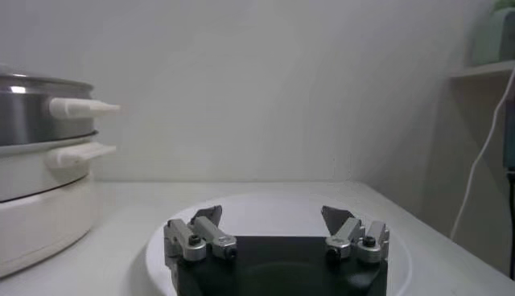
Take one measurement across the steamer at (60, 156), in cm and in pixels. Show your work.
Real size: about 21.9 cm
Edge pixels: (60, 79), (60, 251)
Apparent size = 251 - 79 = 172 px
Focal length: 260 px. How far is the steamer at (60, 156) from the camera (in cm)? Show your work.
Distance from the camera = focal length * real size / apparent size = 260 * 21.9 / 172 = 33.1 cm
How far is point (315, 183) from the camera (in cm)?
68.0
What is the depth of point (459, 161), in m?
0.722
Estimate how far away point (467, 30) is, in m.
0.657
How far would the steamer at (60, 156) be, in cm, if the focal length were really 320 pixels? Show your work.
Distance from the camera = focal length * real size / apparent size = 320 * 21.9 / 172 = 40.7 cm
